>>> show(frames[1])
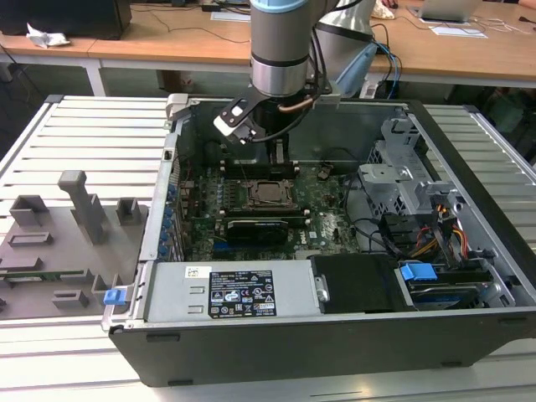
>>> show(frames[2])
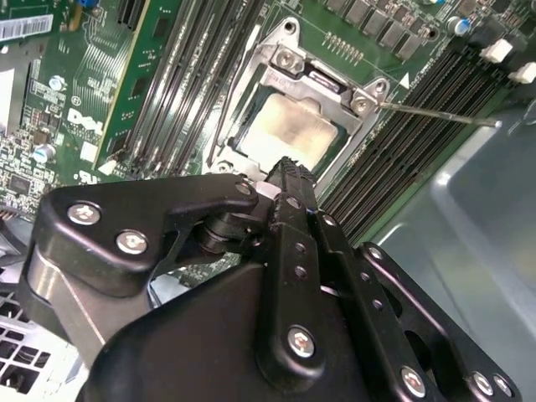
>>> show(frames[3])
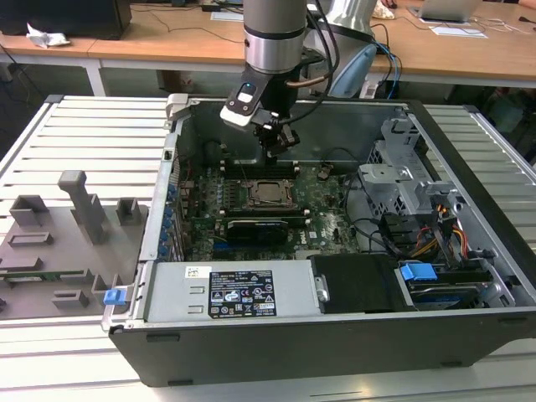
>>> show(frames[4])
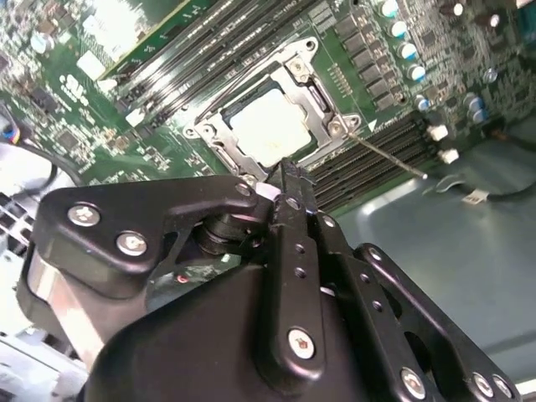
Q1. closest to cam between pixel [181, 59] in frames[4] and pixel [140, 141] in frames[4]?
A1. Going with pixel [181, 59] in frames[4].

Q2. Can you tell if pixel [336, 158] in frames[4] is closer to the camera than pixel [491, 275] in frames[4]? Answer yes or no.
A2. No

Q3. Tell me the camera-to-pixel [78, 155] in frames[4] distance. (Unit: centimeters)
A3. Maybe 23.5 centimeters.

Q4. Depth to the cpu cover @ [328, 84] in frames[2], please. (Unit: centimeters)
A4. It's roughly 16.7 centimeters from the lens.

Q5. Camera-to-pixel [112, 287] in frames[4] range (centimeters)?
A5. I'd say 6.6 centimeters.

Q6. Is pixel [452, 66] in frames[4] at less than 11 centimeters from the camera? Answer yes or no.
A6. No

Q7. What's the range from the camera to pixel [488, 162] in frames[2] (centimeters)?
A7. The depth is 17.7 centimeters.

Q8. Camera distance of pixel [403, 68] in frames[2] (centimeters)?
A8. 16.8 centimeters from the camera.

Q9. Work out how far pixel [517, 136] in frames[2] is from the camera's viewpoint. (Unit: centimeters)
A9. About 16.8 centimeters.

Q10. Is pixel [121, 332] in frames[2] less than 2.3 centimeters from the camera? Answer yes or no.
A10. No

